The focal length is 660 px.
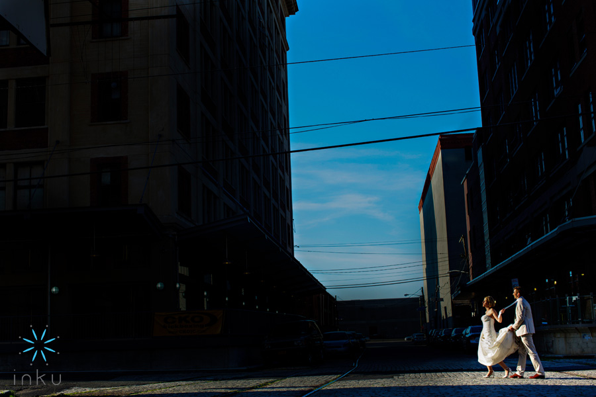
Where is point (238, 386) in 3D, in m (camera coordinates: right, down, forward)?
(-1.30, 4.12, 14.46)

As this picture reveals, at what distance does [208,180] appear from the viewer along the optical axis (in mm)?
32875

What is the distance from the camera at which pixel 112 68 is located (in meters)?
28.7

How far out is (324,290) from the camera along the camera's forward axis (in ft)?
202

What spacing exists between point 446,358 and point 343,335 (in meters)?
8.01

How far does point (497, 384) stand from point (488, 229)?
42656 millimetres

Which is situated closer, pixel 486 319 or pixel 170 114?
pixel 486 319

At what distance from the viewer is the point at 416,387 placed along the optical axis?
12.4 metres

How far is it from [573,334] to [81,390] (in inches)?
645

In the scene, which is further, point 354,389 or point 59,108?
point 59,108

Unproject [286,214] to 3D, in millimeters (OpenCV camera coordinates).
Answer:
(-1090, 1463, 62125)

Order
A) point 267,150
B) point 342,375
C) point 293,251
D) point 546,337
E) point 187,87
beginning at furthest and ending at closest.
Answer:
1. point 293,251
2. point 267,150
3. point 187,87
4. point 546,337
5. point 342,375

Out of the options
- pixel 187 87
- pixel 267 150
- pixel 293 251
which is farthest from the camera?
pixel 293 251

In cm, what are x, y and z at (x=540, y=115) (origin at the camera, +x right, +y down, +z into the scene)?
(1261, -433, 3444)

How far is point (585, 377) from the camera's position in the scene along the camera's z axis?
42.3ft

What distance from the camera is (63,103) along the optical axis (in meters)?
28.2

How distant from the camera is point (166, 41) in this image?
1123 inches

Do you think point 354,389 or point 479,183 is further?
point 479,183

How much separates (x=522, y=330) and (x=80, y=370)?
16740mm

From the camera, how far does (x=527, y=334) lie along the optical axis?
1297 cm

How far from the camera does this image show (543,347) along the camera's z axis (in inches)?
1045

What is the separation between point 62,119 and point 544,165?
78.1 feet

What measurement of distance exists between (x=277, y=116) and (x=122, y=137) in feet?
114
